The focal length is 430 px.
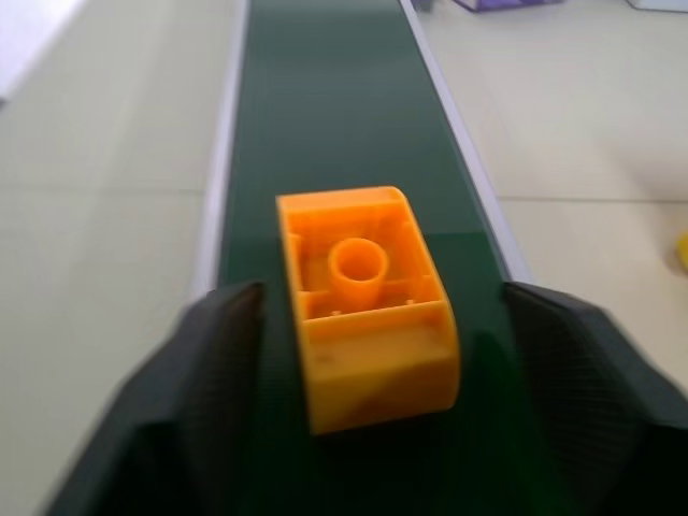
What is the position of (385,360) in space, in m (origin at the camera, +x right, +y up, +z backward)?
(0.009, -0.021, -0.088)

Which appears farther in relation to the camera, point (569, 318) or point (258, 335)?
point (258, 335)

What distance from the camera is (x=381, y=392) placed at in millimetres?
88

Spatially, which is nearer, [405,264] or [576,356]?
[576,356]

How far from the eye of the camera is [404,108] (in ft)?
0.528

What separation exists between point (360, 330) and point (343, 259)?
20 millimetres

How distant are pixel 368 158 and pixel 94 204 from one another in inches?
6.24

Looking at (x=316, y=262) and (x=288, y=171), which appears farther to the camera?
(x=288, y=171)

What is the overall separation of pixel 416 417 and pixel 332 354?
0.024 meters

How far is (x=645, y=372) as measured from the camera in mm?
63

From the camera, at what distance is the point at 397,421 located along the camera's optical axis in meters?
0.092

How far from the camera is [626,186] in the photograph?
262 millimetres

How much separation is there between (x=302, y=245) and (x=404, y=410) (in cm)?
4.7

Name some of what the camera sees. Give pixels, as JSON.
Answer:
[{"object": "yellow-orange block", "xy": [366, 305]}]

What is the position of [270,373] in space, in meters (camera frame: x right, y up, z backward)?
(-0.016, -0.025, -0.095)

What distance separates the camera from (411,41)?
0.651ft

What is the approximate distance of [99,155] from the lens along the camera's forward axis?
244 mm

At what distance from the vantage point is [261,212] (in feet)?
0.401
